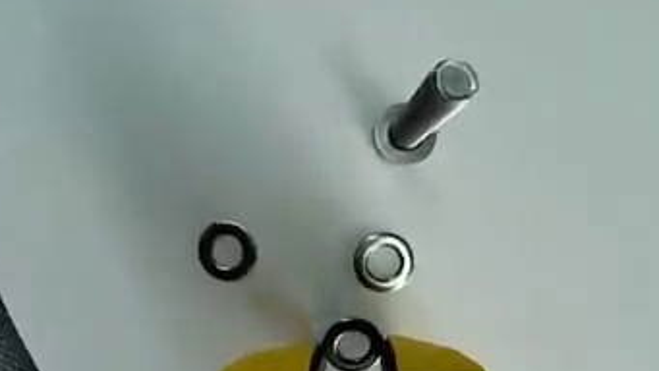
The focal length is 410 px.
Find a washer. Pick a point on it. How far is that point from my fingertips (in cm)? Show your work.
Where the fingertips would meet: at (361, 326), depth ≈ 12.8 cm
Washer: at (383, 242), depth ≈ 13.3 cm
Ahead = object depth - fingertip depth = 13.3 - 12.8 = 0.5 cm
Right of the fingertips ≈ 0.7 cm
Down from the fingertips ≈ -2.8 cm
Straight-line distance = sqrt(ahead^2 + right^2 + down^2) = sqrt(0.5^2 + 0.7^2 + (-2.8)^2) = 2.9 cm
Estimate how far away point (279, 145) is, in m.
0.14
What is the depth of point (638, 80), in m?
0.14
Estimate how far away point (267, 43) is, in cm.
14.0
